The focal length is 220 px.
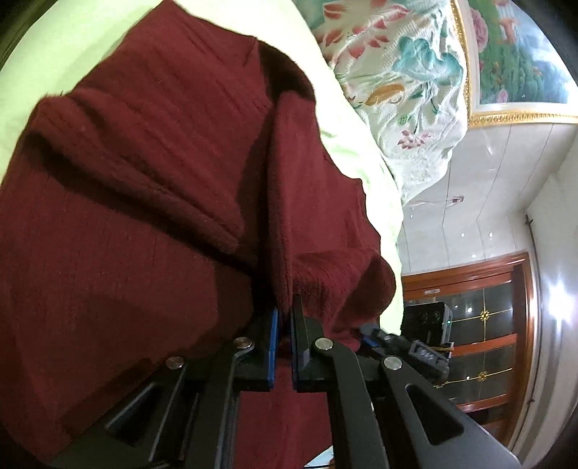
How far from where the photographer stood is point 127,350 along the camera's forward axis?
0.210 feet

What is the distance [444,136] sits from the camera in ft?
1.857

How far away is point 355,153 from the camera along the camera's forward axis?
0.417 m

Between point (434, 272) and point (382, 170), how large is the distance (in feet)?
5.331

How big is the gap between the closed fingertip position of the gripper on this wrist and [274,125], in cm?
11.7

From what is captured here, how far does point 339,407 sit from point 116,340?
82mm

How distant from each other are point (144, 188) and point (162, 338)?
0.201 ft

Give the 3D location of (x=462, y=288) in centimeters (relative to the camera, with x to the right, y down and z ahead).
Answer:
(173.4, 44.8, 164.2)

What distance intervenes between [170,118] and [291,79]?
0.132 meters

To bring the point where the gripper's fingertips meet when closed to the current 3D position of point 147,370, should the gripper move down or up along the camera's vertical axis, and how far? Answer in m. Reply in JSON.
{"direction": "down", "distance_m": 0.018}

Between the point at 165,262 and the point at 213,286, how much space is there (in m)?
0.026

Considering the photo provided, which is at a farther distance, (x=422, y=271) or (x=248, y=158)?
(x=422, y=271)

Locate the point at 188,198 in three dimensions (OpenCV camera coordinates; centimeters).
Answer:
(-4.1, -1.8, 8.6)

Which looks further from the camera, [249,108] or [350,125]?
[350,125]

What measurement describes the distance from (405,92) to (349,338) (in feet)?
1.855

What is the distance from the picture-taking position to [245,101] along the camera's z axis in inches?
4.76

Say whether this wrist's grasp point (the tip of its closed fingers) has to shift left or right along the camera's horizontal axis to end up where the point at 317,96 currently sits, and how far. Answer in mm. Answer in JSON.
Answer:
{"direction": "right", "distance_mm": 52}

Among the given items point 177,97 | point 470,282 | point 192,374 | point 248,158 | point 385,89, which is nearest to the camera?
point 192,374

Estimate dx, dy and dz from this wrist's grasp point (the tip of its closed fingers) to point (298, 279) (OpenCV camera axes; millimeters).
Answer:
(8, -14, -4)

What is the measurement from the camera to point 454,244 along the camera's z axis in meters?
1.566

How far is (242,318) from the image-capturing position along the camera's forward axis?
0.357ft

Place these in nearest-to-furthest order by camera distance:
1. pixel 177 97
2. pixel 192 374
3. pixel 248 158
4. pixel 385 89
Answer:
pixel 192 374, pixel 177 97, pixel 248 158, pixel 385 89

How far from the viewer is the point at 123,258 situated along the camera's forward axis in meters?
0.070

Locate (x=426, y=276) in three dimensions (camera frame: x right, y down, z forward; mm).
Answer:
(1326, 322, 1782)

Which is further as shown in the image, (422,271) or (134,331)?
(422,271)

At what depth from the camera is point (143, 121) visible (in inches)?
2.70

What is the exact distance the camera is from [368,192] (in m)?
0.477
